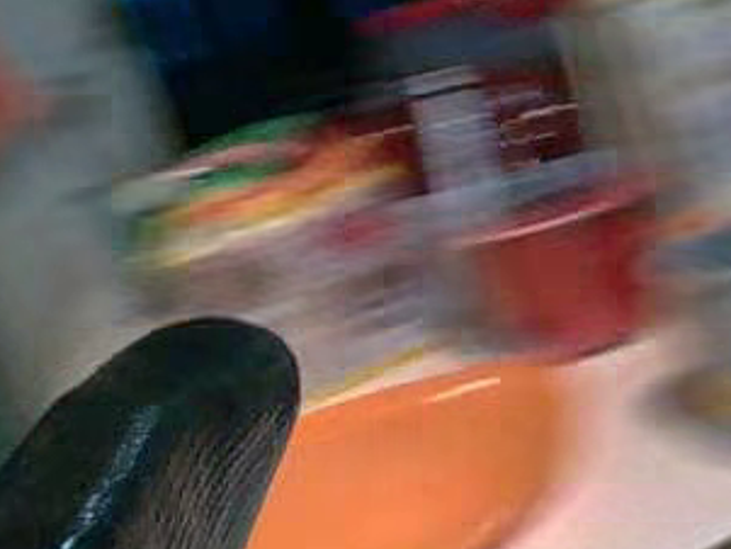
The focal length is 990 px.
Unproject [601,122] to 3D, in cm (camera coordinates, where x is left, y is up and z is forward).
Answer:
(-14.9, 9.6, 60.7)

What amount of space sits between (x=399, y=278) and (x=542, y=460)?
0.224m

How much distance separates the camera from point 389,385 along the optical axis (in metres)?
0.594

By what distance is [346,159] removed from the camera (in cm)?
62.4

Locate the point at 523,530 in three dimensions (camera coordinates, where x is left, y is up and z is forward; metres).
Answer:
(-0.060, -0.098, 0.369)

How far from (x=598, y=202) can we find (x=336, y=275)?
167mm

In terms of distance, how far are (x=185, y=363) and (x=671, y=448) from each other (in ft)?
1.122

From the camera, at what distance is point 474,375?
51.7 cm

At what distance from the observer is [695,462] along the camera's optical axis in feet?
1.217

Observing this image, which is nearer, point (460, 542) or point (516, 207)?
point (460, 542)

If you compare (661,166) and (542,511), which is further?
(661,166)

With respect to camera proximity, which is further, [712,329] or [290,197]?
[290,197]

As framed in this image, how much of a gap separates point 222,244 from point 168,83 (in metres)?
0.214

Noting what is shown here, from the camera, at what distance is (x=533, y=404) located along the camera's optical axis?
0.465m

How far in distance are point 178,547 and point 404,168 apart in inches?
21.87

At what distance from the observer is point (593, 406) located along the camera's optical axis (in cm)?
45.8

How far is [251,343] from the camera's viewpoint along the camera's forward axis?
0.315ft

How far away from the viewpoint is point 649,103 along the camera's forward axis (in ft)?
1.834

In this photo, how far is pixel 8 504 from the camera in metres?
0.067

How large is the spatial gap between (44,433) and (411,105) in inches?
22.70

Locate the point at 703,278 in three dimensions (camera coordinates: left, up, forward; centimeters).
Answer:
(-12.5, -0.1, 35.0)
